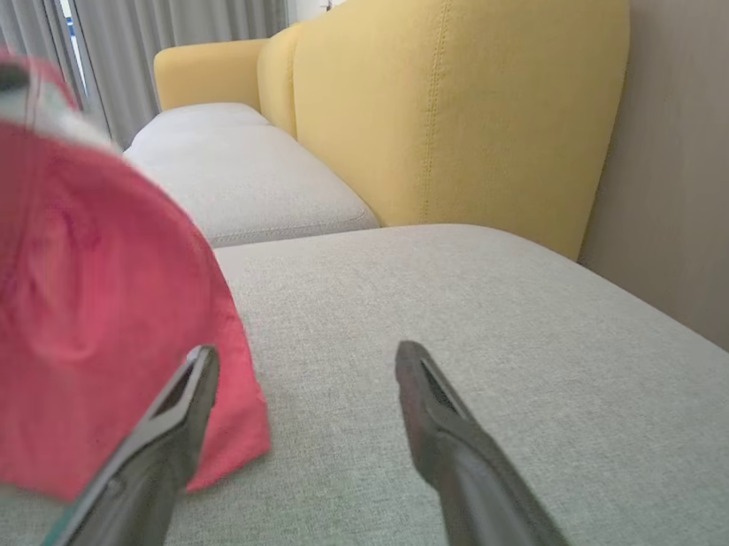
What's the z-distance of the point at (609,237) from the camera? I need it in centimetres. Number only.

74.7

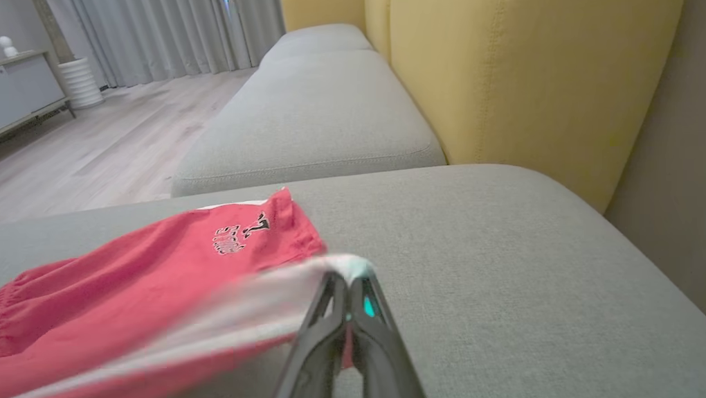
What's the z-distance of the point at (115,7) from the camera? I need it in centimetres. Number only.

333.7

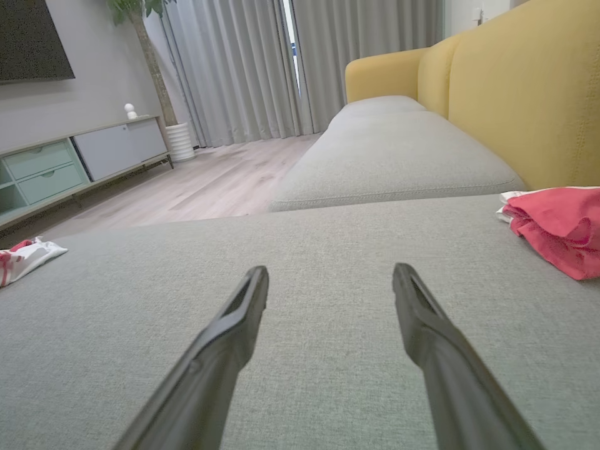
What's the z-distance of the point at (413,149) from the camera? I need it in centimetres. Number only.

77.1

